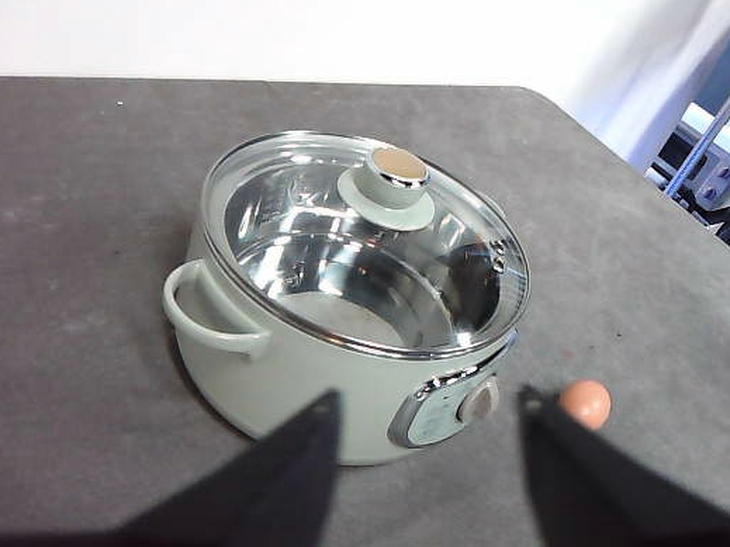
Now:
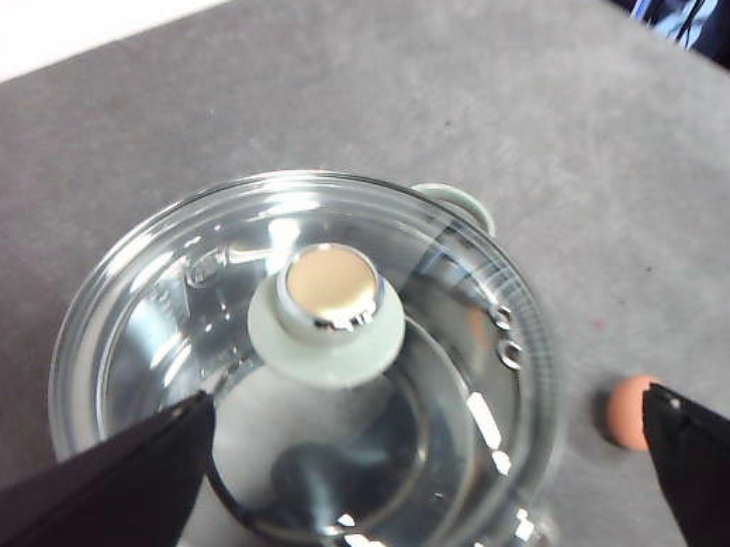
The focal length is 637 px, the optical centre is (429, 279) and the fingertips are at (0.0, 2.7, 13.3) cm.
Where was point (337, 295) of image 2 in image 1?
[400, 172]
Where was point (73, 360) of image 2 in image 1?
[221, 177]
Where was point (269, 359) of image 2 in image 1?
[347, 201]
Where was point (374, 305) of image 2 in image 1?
[420, 186]
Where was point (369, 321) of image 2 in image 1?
[413, 190]
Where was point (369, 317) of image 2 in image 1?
[414, 186]
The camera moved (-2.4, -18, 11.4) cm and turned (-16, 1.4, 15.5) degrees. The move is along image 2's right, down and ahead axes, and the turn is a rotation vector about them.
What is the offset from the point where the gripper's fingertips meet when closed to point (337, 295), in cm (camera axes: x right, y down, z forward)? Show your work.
Same point in image 1: (400, 172)
Lens distortion: small
Without the rotation = (400, 172) rotated by (16, -1.4, -15.5) degrees = (326, -8)
Disparity in y = -8 - 295 = -303 px
Pixels from centre = -8 - 279 = -287 px
Depth = (focal length × move down - pixels from centre × move ahead) / disparity = (637 × (-18) - (-287) × 11.4) / (-303) = (-11466 - (-3271.8)) / (-303) = -8194.2 / (-303) = 27.0 cm
Right of the camera = (x - centre x) × depth / focal length = (337 - 429) × 27.0 / 637 = -3.9 cm
Down from the camera = (y - centre y) × depth / focal length = (295 - 279) × 27.0 / 637 = 0.7 cm
Offset = (right, down, depth) - fingertips = (-3.9, 0.7, 27.0) - (0.0, 2.7, 13.3) = (-3.9, -2.0, 13.7) cm
Is that point where the fingertips would close? no
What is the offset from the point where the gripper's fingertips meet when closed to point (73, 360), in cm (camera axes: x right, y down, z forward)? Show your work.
Same point in image 1: (221, 177)
Lens distortion: small
Without the rotation = (221, 177) rotated by (16, -1.4, -15.5) degrees = (140, 51)
Disparity in y = 51 - 360 = -309 px
Pixels from centre = 51 - 279 = -228 px
Depth = (focal length × move down - pixels from centre × move ahead) / disparity = (637 × (-18) - (-228) × 11.4) / (-309) = (-11466 - (-2599.2)) / (-309) = -8866.8 / (-309) = 28.7 cm
Right of the camera ≈ -15.8 cm
Down from the camera ≈ 3.6 cm
Offset = (right, down, depth) - fingertips = (-15.8, 3.6, 28.7) - (0.0, 2.7, 13.3) = (-15.8, 0.9, 15.4) cm
Is that point where the fingertips would close? no
